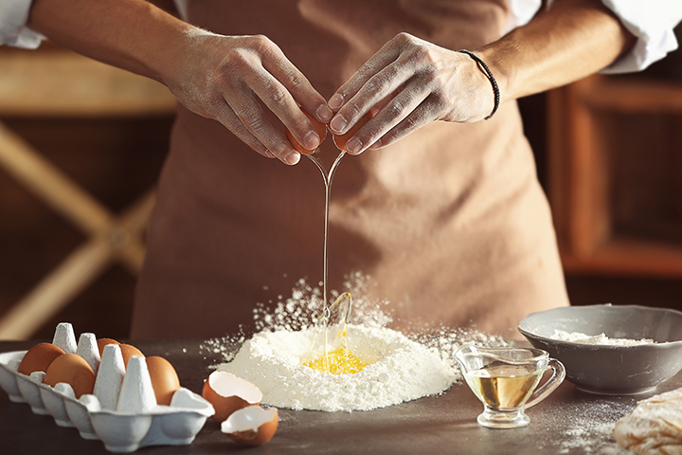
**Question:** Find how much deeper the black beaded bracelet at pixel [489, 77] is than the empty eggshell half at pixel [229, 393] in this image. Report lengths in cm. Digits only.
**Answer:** 19.1

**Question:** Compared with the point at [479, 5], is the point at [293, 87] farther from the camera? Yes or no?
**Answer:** No

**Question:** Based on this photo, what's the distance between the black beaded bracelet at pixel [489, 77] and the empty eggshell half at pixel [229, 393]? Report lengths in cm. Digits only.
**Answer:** 39.3

